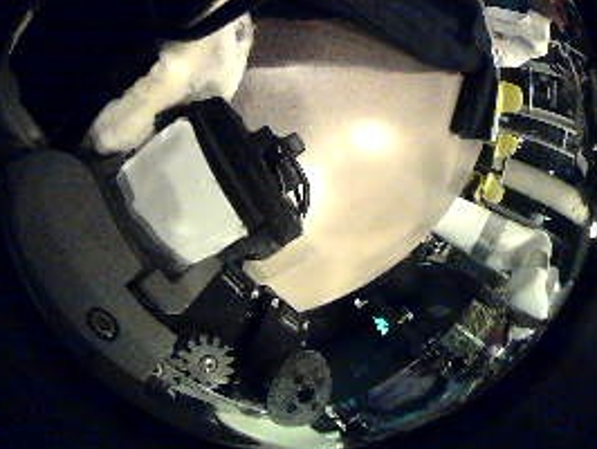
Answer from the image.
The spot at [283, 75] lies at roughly 2 inches from the camera.
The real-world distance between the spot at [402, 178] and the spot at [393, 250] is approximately 4 inches.
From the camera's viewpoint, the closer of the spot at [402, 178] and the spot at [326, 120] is the spot at [326, 120].
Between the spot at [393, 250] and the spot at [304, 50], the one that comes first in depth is the spot at [304, 50].
